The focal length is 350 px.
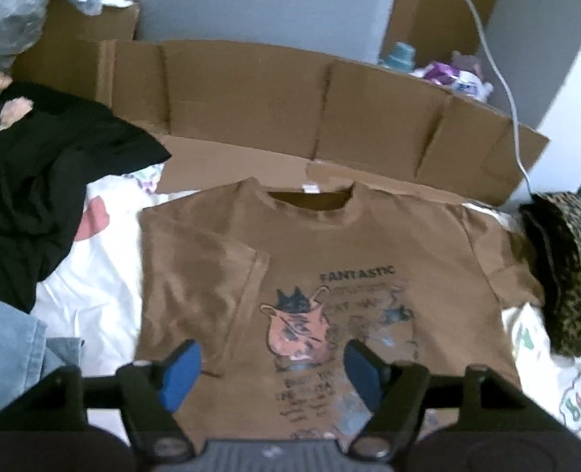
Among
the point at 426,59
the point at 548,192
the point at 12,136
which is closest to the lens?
the point at 12,136

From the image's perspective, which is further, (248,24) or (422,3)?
(422,3)

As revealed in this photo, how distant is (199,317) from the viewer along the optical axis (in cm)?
40.2

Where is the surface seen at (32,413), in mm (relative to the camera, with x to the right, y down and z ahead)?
(-61, 41, 56)

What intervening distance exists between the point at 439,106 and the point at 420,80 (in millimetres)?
60

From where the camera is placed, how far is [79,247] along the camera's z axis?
39.7 centimetres

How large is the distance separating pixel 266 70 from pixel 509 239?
56.1 centimetres

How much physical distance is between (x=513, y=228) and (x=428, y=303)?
0.325 m

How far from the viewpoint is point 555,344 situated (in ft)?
1.460

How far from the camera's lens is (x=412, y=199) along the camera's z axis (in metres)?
0.593

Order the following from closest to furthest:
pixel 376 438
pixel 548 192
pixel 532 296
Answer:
1. pixel 376 438
2. pixel 532 296
3. pixel 548 192

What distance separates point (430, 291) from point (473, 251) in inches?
5.65

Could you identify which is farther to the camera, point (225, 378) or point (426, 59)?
point (426, 59)

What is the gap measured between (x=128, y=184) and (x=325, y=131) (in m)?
0.359

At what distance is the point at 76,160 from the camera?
0.398 m

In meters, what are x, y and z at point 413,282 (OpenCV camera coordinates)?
(0.186, 0.067, 0.490)

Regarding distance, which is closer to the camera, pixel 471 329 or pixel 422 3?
pixel 471 329

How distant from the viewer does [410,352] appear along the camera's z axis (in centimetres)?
42.3

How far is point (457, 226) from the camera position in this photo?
574mm

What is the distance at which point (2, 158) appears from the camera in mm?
331

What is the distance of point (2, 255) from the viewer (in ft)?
1.061

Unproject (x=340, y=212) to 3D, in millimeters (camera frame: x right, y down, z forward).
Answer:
(79, -37, 534)

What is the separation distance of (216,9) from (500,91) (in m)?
0.612
